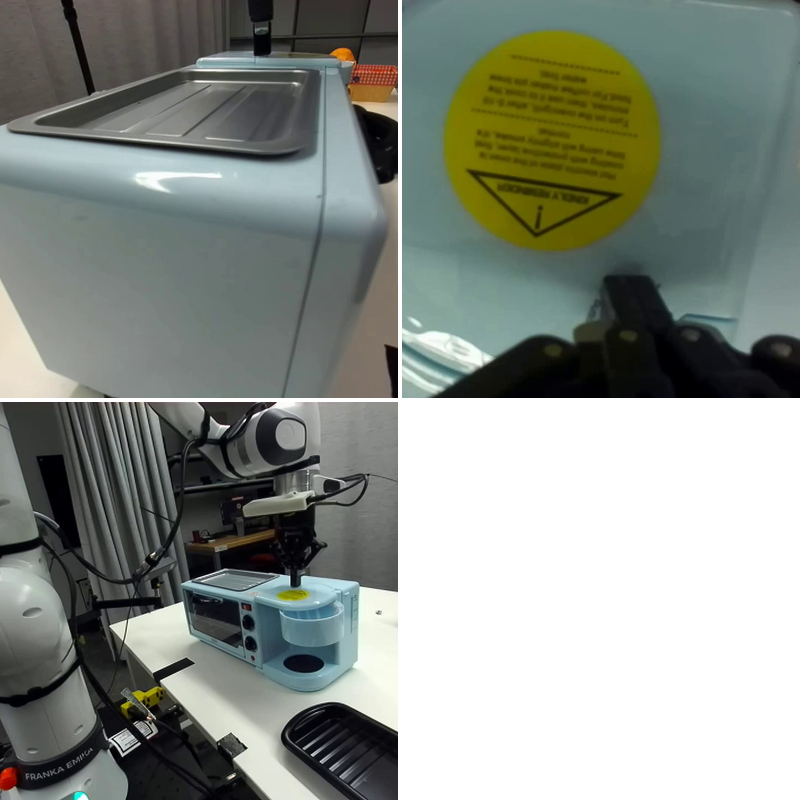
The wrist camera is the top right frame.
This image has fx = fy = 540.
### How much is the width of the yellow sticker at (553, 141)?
65mm

